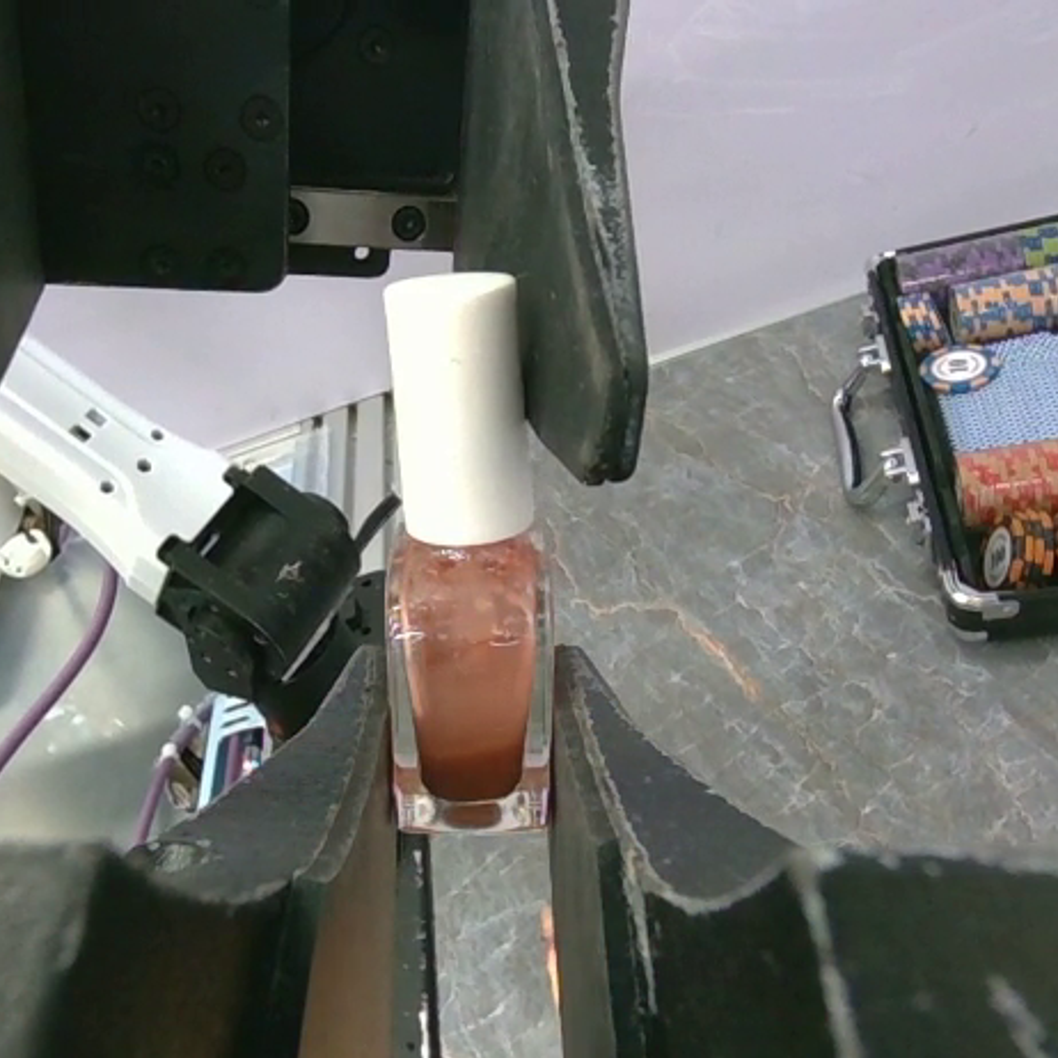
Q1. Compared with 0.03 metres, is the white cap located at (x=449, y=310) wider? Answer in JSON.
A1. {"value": false}

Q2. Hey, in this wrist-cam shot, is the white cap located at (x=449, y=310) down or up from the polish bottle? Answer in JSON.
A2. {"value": "up"}

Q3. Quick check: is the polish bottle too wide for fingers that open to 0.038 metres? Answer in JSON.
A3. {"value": false}

